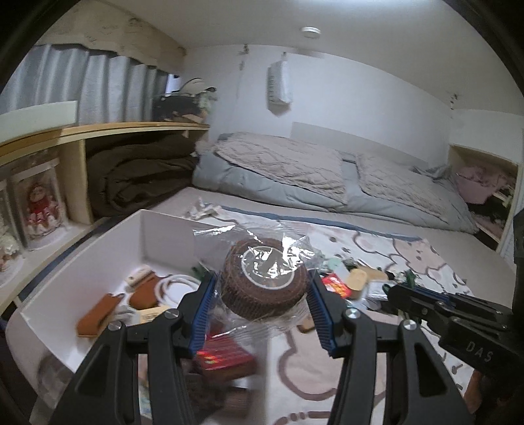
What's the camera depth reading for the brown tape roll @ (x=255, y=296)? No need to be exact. about 0.09 meters
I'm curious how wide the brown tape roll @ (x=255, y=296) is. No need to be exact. about 0.04 meters
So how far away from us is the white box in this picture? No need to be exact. about 0.36 meters
